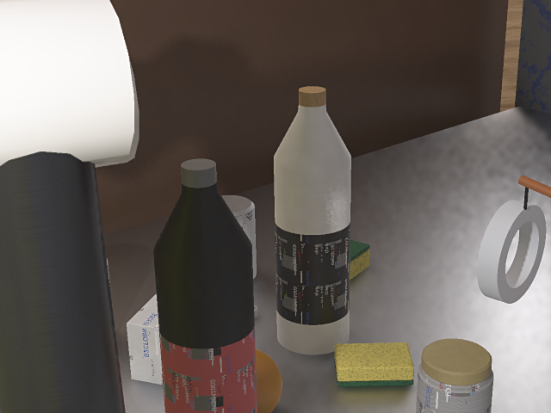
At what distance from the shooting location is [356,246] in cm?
129.3

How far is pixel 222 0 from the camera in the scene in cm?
153.5

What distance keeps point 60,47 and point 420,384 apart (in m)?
0.549

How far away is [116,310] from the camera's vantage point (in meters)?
1.203

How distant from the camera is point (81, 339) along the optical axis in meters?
0.547

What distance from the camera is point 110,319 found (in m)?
0.573

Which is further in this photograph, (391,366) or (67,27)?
(391,366)

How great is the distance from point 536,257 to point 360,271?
1.024ft

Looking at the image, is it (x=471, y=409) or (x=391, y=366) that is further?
(x=391, y=366)

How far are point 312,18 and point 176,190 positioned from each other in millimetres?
407

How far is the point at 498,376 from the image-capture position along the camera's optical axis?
1.040 metres

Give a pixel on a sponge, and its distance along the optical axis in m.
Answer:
(374, 364), 1.023 m

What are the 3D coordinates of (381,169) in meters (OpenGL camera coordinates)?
(0.195, 0.067, -1.688)

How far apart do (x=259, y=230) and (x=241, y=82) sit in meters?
0.308

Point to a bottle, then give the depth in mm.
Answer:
(205, 301), 789 mm

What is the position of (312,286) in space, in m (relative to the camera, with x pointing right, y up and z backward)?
(0.043, -0.092, -1.057)

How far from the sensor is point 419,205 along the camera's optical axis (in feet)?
5.000

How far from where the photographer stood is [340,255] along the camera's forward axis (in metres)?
1.055

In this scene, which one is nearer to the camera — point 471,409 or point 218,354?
point 218,354
